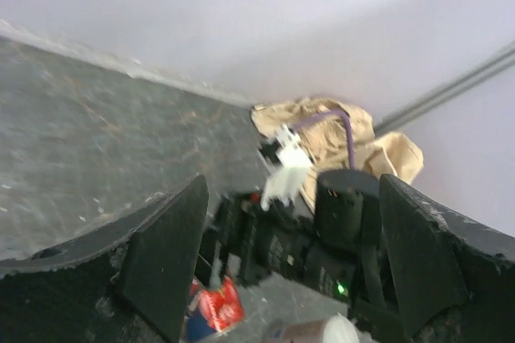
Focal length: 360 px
Relative to the gripper in the camera image, which side does the dark can at pixel (215, 310) leave unoccupied, right or left?
=> Right
From the viewpoint of someone facing the lens, which side is the tall can at pixel (331, 337) on when compared to the dark can at pixel (215, 310), right or left?
=> Left
